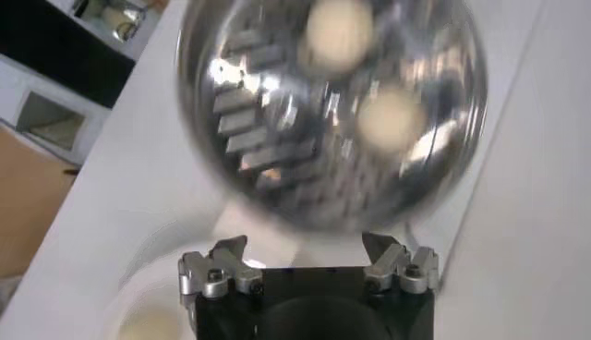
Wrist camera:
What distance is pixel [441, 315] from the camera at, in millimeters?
493 millimeters.
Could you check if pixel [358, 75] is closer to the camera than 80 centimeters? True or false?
True.
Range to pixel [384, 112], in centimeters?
Roughly 32.3 centimeters.
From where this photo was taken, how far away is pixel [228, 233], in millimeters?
Maybe 472 millimeters.
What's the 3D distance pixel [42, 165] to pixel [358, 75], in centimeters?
I get 127.6 centimeters.
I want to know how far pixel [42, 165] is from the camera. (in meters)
That's 1.117 meters.
